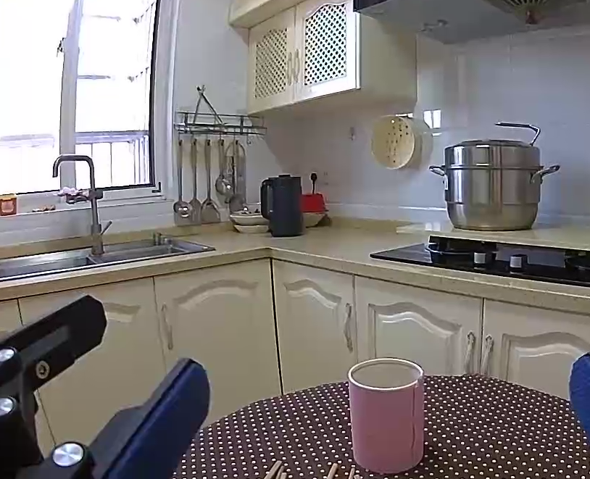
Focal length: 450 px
Compared with the point at 554,313, is the point at 253,221 closer to the camera? Answer in JSON.
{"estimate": false}
Could you figure out which of the point at 446,365 and the pink cup at 385,417 is farther away? Answer in JSON.
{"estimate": "point at 446,365"}
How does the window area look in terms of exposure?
It is very bright and washed out by daylight.
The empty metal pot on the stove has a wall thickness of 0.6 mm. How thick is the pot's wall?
0.6 mm
How far does the camera sit from the point at 409,325, in centimeters? No need to be exact. Answer in JSON.
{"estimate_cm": 111}
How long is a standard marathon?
A standard marathon is about 42.2 kilometres long.
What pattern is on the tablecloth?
It has small light polka dots on a dark background.
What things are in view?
Cup, table, pot, stove, kettle, sink, cabinets, utensils, window
i need the depth for the point at 38,60
I need it in centimeters. No need to be exact. Answer in JSON.
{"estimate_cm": 158}
